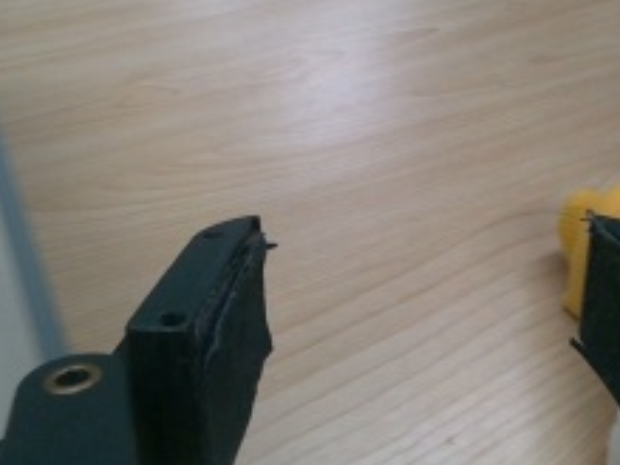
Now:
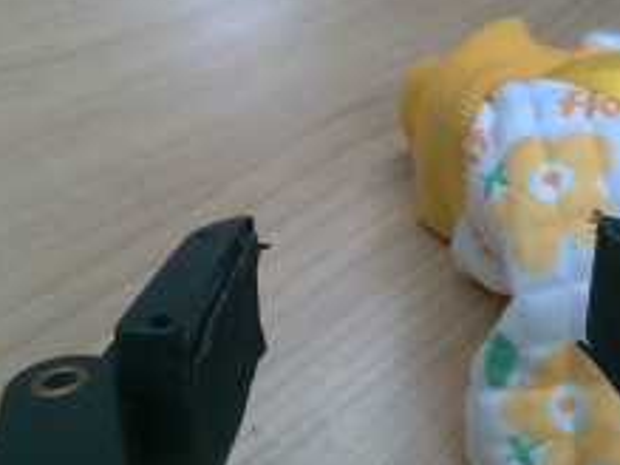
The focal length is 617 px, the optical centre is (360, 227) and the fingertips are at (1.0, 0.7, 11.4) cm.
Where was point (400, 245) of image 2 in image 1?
[550, 323]
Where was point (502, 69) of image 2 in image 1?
out of view
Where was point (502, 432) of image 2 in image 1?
out of view
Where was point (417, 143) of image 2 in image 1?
[574, 248]
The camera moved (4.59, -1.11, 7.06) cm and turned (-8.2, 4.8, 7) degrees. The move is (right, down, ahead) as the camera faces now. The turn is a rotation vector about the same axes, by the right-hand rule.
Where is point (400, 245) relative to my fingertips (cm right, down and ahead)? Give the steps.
In image 1: (550, 323)
Lens distortion: small
With the camera's turn undone = (550, 323) rotated by (8.2, -4.8, -7) degrees = (498, 213)
Shift in x = 498 − 400 = 98 px
Pixels from centre = 498 − 360 = 138 px
Depth = (focal length × move right − pixels from centre × move ahead) / shift = (617 × 4.59 − 138 × 7.06) / 98 = (2832.03 − 974.28) / 98 = 1857.75 / 98 = 19.0 cm
Right of the camera = (x − centre x) × depth / focal length = (400 − 360) × 19.0 / 617 = 1.2 cm
Down from the camera = (y − centre y) × depth / focal length = (245 − 227) × 19.0 / 617 = 0.6 cm
Offset = (right, down, depth) − fingertips = (1.2, 0.6, 19.0) − (1.0, 0.7, 11.4) = (0.2, -0.1, 7.6) cm
Between the fingers? no
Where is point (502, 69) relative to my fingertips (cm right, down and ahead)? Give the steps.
In image 1: out of view, so can't triangulate
Depth by eye ≈ 15.5 cm
Right of the camera = (x − centre x) × depth / focal length = (502 − 360) × 15.5 / 617 = 3.6 cm
Down from the camera = (y − centre y) × depth / focal length = (69 − 227) × 15.5 / 617 = -4.0 cm
Offset = (right, down, depth) − fingertips = (3.6, -4.0, 15.5) − (1.0, 0.7, 11.4) = (2.6, -4.7, 4.1) cm
Between the fingers? no
